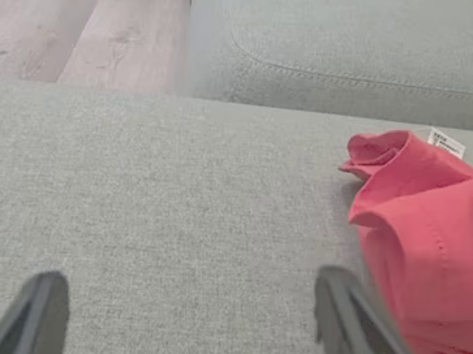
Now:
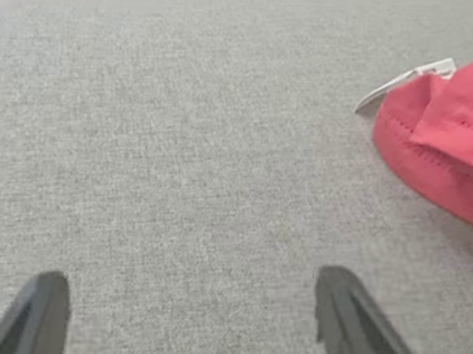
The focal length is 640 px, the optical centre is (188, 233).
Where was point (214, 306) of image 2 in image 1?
[292, 348]
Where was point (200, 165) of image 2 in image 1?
[286, 246]
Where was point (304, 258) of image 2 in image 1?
hidden
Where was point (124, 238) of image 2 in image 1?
[228, 290]
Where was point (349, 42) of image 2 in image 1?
hidden
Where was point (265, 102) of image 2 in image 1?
[338, 204]
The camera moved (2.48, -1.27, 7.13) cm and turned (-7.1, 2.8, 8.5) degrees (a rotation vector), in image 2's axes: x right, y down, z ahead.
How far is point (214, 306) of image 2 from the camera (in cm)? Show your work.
In image 1: (292, 348)
Lens distortion: small
Without the rotation = (292, 348) rotated by (7.1, -2.8, -8.5) degrees = (269, 253)
Parallax in x = 269 − 214 = 55 px
Pixels from centre = 269 − 188 = 81 px
Depth = (focal length × move right − pixels from centre × move ahead) ÷ parallax = (640 × 2.48 − 81 × 7.13) ÷ 55 = (1587.2 − 577.53) ÷ 55 = 1009.67 ÷ 55 = 18.4 cm
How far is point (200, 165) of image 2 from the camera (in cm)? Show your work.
In image 1: (286, 246)
Lens distortion: small
Without the rotation = (286, 246) rotated by (7.1, -2.8, -8.5) degrees = (250, 155)
Parallax in x = 250 − 200 = 50 px
Pixels from centre = 250 − 188 = 62 px
Depth = (focal length × move right − pixels from centre × move ahead) ÷ parallax = (640 × 2.48 − 62 × 7.13) ÷ 50 = (1587.2 − 442.06) ÷ 50 = 1145.14 ÷ 50 = 22.9 cm
